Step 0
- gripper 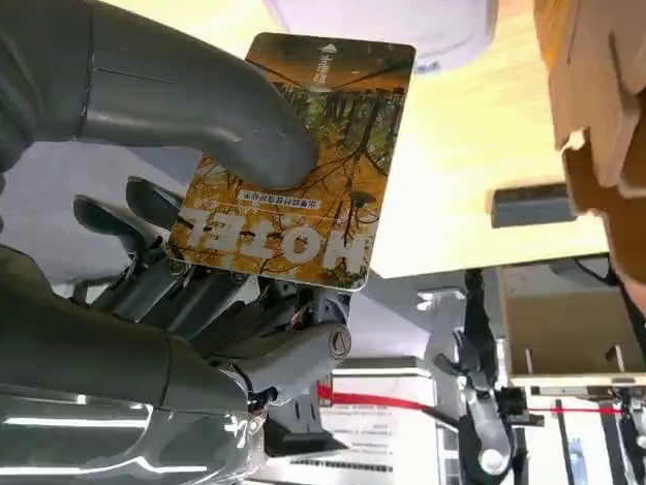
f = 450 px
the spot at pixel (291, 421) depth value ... 126 centimetres
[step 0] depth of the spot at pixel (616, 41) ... 11 centimetres
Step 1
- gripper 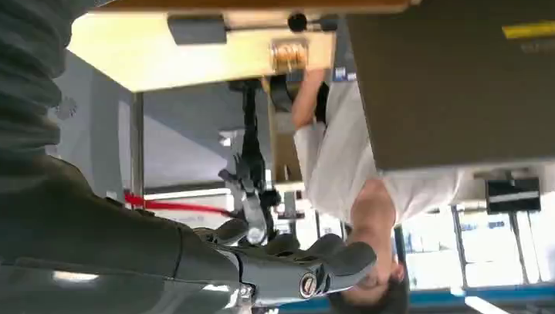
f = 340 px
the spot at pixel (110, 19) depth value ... 42 centimetres
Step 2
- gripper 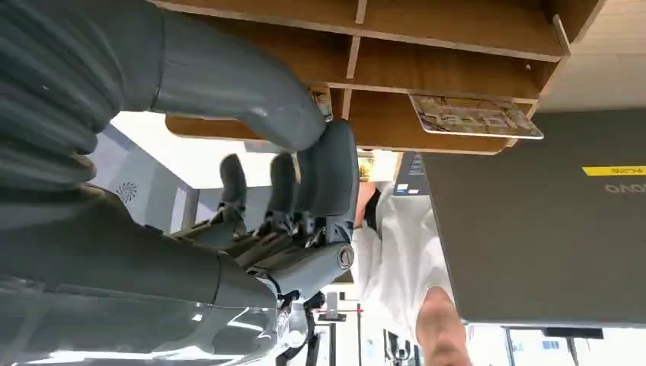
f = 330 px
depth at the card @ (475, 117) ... 16 centimetres
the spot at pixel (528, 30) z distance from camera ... 17 centimetres
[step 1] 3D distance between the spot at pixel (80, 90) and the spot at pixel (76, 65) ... 11 centimetres
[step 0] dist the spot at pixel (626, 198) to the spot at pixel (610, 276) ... 108 centimetres
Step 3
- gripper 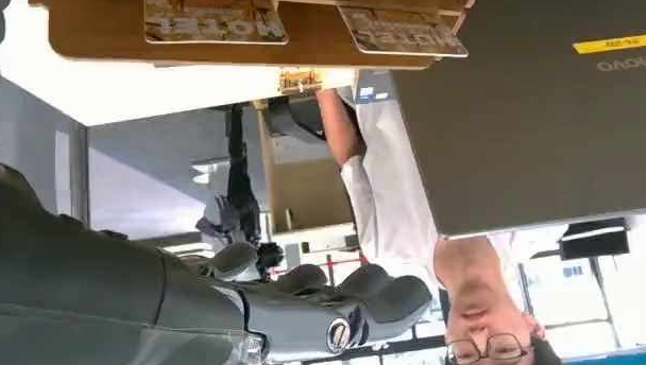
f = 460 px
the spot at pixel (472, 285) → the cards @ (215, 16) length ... 83 centimetres
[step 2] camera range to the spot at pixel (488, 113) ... 16 centimetres
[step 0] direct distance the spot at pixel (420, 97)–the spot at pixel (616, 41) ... 17 centimetres
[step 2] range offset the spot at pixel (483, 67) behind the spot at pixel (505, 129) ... 3 centimetres
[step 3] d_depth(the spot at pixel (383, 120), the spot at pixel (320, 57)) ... 81 centimetres
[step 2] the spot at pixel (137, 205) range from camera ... 130 centimetres
